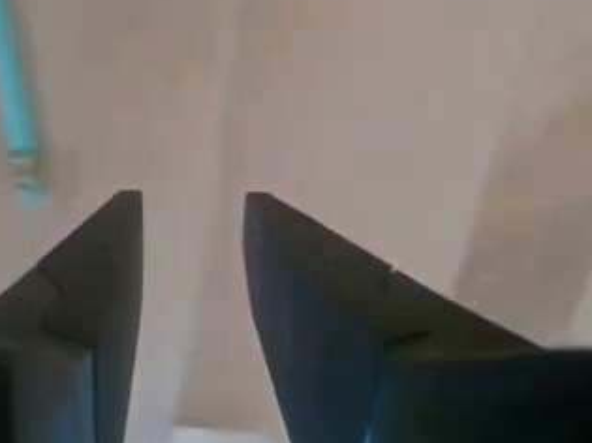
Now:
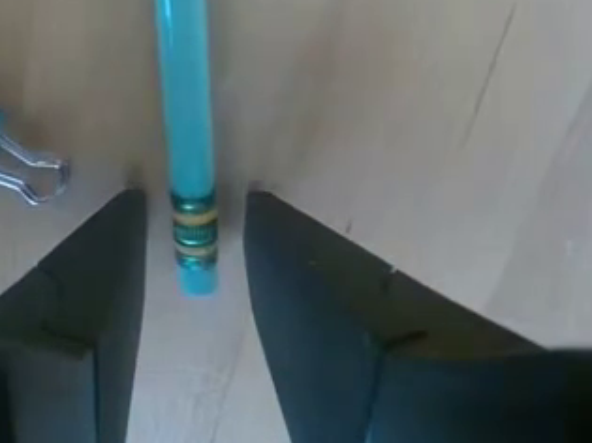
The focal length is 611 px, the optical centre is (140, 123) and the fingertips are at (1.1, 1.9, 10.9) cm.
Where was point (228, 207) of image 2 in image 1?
[49, 157]
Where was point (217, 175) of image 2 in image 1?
[37, 138]
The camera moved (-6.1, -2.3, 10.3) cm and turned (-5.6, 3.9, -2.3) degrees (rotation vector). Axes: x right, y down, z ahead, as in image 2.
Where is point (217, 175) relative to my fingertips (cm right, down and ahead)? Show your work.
Same point in image 1: (37, 138)
Lens distortion: small
Corrected for the turn = (37, 138) rotated by (5.6, -3.9, 2.3) degrees = (-6, 73)
Shift in x = -6 − 217 = -223 px
Pixels from centre = -6 − 140 = -146 px
Depth = (focal length × move right − pixels from centre × move ahead) / shift = (611 × (-6.1) − (-146) × 10.3) / (-223) = (-3727.1 − (-1503.8)) / (-223) = -2223.3 / (-223) = 10.0 cm
Right of the camera = (x − centre x) × depth / focal length = (217 − 140) × 10.0 / 611 = 1.3 cm
Down from the camera = (y − centre y) × depth / focal length = (175 − 123) × 10.0 / 611 = 0.9 cm
Offset = (right, down, depth) − fingertips = (1.3, 0.9, 10.0) − (1.1, 1.9, 10.9) = (0.2, -1.0, -0.9) cm
Between the fingers? maybe
